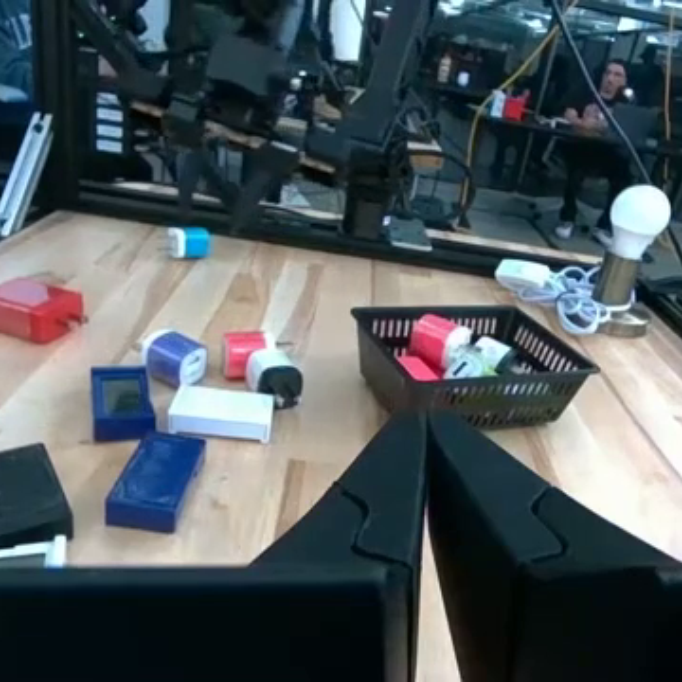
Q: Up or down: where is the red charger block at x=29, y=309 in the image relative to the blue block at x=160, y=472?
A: Up.
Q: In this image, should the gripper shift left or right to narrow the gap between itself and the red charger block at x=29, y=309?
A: Left.
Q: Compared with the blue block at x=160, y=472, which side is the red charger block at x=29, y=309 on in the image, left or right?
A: Left.
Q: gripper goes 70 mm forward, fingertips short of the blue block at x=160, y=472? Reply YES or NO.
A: YES.
